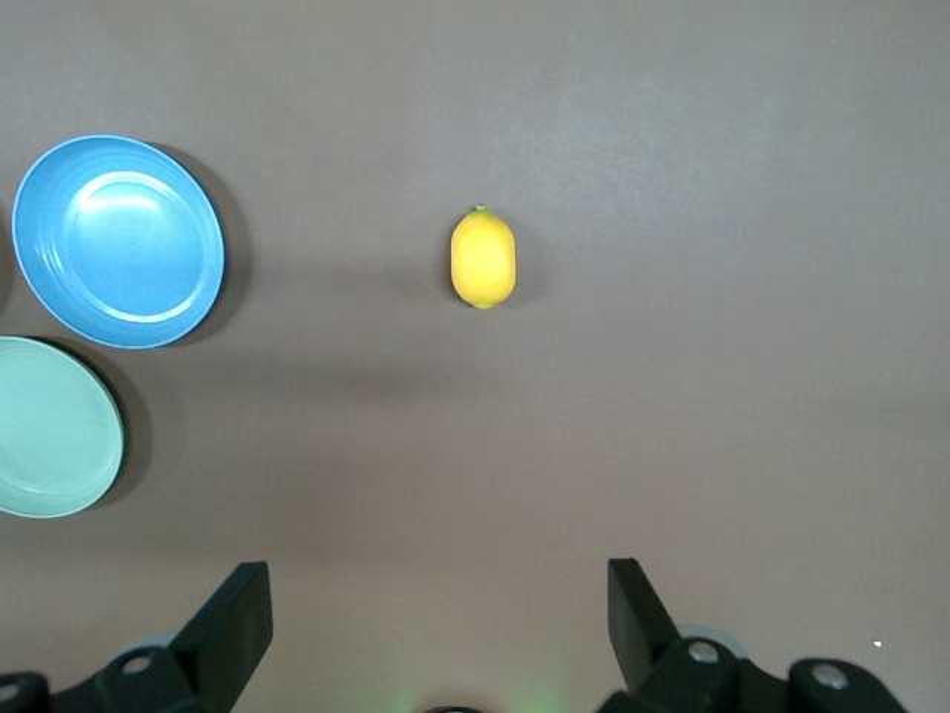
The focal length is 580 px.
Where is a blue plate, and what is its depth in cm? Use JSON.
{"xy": [116, 230], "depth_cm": 54.5}
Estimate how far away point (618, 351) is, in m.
0.576
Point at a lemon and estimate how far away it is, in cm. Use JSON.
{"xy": [483, 241], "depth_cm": 49.9}
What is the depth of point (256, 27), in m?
0.511
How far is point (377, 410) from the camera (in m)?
0.597
